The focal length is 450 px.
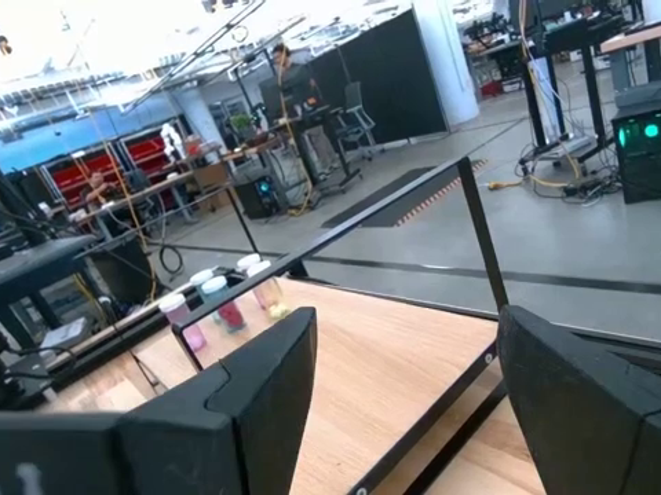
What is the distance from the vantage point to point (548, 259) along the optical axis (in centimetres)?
200.7

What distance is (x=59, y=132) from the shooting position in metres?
4.487

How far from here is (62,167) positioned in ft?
14.614

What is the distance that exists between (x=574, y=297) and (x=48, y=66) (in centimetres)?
469.5

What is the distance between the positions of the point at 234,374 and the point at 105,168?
16.432 ft

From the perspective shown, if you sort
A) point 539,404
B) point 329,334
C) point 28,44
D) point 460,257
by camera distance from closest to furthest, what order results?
point 539,404 < point 329,334 < point 460,257 < point 28,44

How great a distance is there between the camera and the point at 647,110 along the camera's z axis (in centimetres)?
197.1

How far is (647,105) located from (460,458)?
2353 mm

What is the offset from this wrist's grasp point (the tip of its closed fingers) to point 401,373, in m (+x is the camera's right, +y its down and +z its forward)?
(0.034, 0.075, 0.222)

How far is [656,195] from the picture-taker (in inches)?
83.50

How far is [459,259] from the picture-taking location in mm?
2304

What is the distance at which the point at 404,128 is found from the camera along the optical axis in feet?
15.643

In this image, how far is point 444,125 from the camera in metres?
4.484

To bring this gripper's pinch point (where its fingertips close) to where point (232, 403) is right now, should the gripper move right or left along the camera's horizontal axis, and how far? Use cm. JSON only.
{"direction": "left", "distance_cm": 3.2}

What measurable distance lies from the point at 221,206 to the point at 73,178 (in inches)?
57.27

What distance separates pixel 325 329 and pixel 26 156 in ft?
16.320

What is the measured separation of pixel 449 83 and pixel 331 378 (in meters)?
4.578

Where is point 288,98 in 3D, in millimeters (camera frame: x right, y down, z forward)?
(-407, -1481, 4476)

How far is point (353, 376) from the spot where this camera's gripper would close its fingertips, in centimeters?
25.5

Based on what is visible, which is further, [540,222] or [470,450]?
[540,222]

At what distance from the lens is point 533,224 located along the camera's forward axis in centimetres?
238.0

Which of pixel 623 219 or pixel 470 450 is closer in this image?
pixel 470 450

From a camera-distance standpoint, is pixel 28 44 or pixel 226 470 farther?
pixel 28 44

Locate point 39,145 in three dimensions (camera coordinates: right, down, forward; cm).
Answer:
(-275.5, -97.4, 443.3)

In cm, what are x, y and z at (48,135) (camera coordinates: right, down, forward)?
(-268.5, -107.4, 446.3)

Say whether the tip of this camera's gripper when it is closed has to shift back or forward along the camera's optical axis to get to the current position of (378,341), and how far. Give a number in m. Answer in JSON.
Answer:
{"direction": "forward", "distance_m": 0.272}

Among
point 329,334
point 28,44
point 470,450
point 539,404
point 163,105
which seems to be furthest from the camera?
point 163,105
